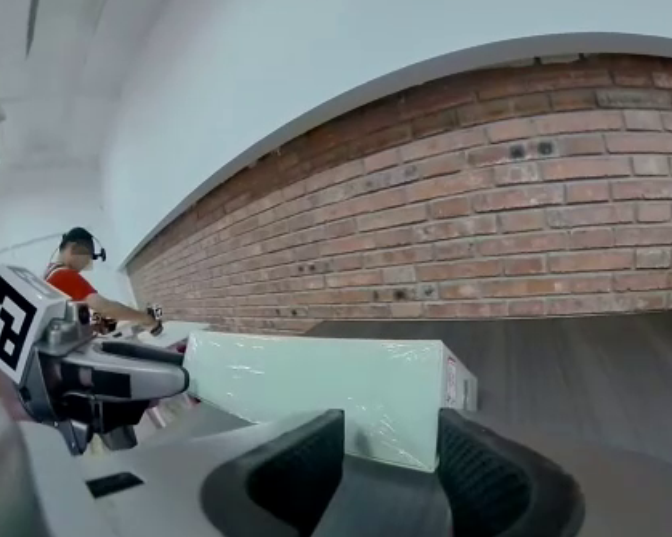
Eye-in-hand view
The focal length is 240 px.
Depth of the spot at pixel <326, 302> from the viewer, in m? The camera is 0.929 metres from the spot at pixel <326, 302>.
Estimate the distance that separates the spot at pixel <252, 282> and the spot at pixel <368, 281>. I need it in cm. About 64.2 centimetres.
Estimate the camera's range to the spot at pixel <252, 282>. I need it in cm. 118.7 centimetres or so.
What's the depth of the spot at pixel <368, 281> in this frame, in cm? It's 80.1 centimetres away.
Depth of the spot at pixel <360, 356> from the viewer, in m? Around 0.108 metres.
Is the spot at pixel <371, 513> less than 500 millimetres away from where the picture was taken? Yes
